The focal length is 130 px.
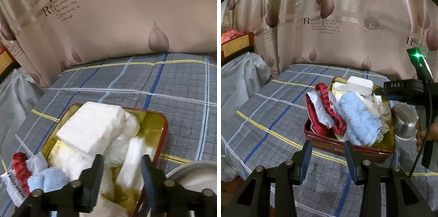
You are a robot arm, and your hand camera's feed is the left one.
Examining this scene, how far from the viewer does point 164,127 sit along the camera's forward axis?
137 mm

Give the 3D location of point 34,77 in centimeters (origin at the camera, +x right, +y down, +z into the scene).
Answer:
(-36.7, -16.1, 57.1)

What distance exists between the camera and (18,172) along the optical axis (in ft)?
0.483

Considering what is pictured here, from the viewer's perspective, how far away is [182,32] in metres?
0.232

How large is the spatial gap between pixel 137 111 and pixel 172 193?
0.396 feet

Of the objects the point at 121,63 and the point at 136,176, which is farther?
the point at 121,63

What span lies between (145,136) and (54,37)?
0.502 meters

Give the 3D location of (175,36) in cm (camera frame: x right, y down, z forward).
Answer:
(15.0, -17.5, 25.0)

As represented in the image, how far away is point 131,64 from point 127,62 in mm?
20

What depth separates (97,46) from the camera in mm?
371

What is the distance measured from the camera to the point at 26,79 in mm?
744

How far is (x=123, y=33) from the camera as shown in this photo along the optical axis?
30.4 cm

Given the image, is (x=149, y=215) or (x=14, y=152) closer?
(x=149, y=215)

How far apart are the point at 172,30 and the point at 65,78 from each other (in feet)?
1.286

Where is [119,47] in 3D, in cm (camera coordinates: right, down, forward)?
(2.6, -17.4, 34.5)

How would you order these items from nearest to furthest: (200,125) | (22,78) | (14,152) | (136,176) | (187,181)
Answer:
1. (187,181)
2. (136,176)
3. (200,125)
4. (14,152)
5. (22,78)

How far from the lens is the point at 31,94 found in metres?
0.774

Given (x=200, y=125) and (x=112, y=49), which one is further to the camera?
(x=112, y=49)

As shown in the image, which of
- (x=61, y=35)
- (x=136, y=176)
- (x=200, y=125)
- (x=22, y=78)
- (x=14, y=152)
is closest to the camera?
(x=136, y=176)

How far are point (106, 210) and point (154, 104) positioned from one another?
185 mm

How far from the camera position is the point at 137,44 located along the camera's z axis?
314 millimetres

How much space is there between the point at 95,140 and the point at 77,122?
0.150ft

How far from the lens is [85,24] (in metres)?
0.313
